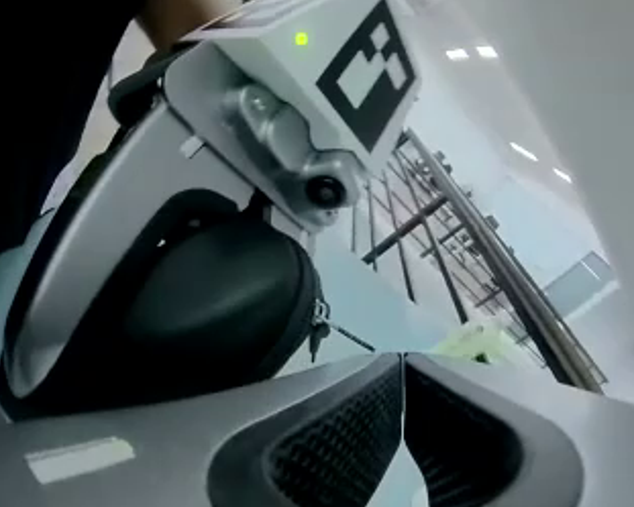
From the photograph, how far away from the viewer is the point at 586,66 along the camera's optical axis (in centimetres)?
186.7

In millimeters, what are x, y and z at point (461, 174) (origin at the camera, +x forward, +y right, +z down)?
(7370, 3824, -2086)

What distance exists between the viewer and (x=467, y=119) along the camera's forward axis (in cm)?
647.6

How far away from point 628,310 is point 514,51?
5.432 m

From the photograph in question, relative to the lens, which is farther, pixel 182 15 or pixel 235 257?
pixel 182 15

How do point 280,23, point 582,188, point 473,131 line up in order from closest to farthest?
point 280,23 → point 582,188 → point 473,131

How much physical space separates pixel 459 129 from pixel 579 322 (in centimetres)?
531.4

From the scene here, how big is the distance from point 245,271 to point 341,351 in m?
0.409

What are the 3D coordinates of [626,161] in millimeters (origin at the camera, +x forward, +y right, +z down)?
(2237, 3477, -934)

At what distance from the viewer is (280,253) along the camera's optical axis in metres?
0.127

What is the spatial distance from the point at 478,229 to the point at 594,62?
106.03 inches

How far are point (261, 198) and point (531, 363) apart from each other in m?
6.520

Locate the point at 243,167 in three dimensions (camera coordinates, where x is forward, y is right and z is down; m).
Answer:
(0.137, -0.034, -0.037)

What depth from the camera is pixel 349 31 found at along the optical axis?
11.3 cm

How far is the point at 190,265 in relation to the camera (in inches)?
4.88

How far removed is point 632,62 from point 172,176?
3703mm

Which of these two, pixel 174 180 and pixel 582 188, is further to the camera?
pixel 582 188

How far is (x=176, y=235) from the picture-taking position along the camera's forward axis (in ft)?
0.432

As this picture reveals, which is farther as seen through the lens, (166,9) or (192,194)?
(166,9)

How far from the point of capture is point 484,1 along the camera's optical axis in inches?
78.19

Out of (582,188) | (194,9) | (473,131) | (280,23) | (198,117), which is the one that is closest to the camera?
(280,23)

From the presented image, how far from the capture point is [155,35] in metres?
0.180

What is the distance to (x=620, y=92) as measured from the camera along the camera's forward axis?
1.803 meters
